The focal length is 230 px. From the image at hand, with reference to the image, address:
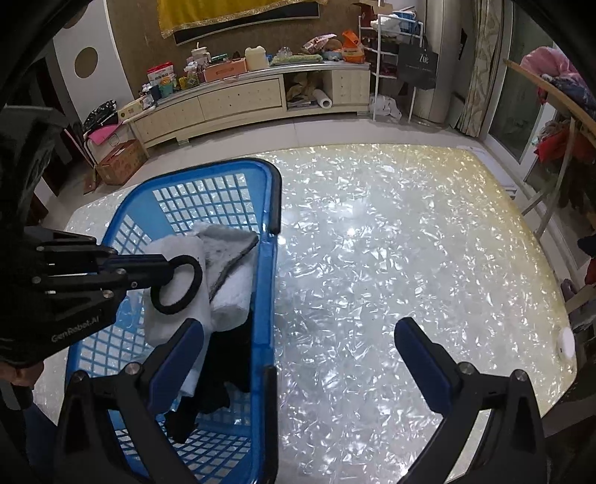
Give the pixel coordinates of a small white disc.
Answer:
[566,343]

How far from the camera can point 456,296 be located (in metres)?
0.239

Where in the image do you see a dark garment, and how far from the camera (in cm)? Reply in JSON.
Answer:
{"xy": [223, 372], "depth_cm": 16.6}

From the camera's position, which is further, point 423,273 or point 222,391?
point 423,273

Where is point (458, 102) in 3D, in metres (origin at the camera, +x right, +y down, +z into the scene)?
(1.240, -1.178, 1.163)

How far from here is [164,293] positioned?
0.145 metres

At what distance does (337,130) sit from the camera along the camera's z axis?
1.297m

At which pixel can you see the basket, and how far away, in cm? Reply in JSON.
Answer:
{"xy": [266, 282], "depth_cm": 12.7}

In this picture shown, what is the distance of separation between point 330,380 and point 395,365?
0.232 ft

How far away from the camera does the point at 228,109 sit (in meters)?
1.256

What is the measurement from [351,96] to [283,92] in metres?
0.467

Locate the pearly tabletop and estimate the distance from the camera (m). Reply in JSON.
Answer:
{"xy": [390, 260], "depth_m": 0.277}

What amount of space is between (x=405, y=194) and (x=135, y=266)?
375mm

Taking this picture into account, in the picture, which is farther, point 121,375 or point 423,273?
point 423,273

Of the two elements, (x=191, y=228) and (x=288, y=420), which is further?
(x=191, y=228)

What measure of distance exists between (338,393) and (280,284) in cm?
14.3

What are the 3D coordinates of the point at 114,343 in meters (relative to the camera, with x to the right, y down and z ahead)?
(-0.178, 0.086, 0.153)

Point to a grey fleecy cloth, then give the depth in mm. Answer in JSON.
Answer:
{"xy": [230, 247], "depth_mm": 201}

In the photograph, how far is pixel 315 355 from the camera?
22.2 centimetres

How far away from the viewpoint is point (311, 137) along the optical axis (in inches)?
49.67

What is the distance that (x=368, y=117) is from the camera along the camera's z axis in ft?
4.578

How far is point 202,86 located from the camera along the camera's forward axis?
1.058 meters
